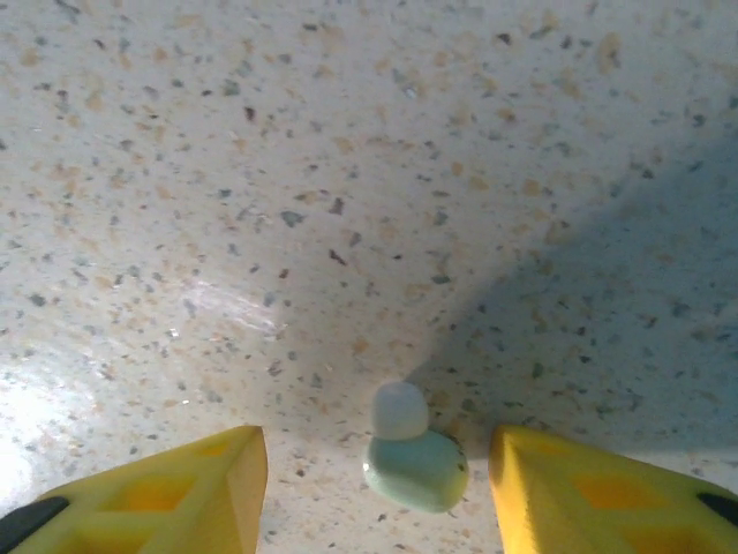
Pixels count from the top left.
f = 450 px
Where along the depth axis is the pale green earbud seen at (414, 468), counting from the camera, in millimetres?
About 93 mm.
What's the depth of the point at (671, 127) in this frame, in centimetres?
Looks like 7.2 cm.
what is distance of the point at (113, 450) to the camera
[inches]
Estimated at 4.7 in.
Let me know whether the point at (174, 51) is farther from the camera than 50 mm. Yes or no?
yes
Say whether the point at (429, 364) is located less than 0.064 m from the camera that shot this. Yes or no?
no
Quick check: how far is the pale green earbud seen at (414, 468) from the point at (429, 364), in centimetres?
Roughly 2.2 cm in a straight line.
